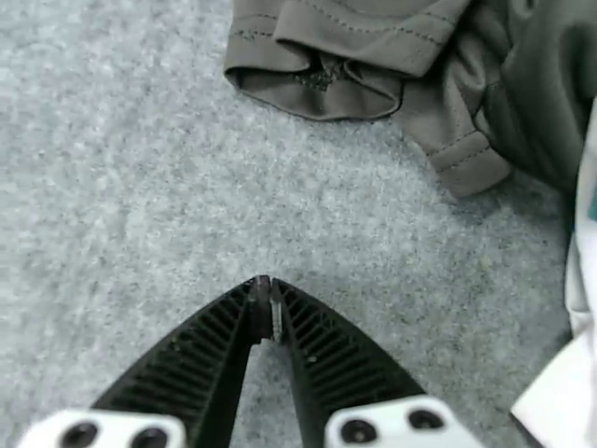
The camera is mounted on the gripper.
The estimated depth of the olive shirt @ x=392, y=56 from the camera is 13 cm.
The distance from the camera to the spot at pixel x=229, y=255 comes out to 14 cm.
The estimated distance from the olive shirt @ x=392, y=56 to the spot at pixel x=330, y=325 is 8 cm.
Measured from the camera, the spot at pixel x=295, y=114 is 15 cm away.
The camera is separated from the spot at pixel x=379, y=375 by 9 cm.
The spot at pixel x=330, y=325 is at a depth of 11 cm.
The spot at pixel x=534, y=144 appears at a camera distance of 13 cm.
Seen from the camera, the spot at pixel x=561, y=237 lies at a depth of 15 cm.
